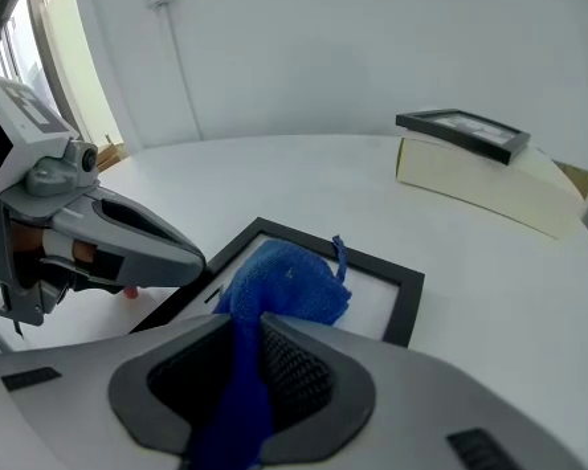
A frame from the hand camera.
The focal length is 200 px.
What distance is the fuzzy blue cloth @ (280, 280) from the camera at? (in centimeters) Around 12.2 centimeters.
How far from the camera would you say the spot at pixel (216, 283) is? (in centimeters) Around 14.9 centimeters.
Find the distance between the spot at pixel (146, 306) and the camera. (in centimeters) The camera is 14.0 centimeters from the spot at pixel (146, 306).
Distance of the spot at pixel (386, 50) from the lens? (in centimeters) Roughly 36.9 centimeters.
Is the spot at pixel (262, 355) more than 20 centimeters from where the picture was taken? No
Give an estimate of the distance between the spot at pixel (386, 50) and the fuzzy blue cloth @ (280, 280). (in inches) roughly 22.9 inches
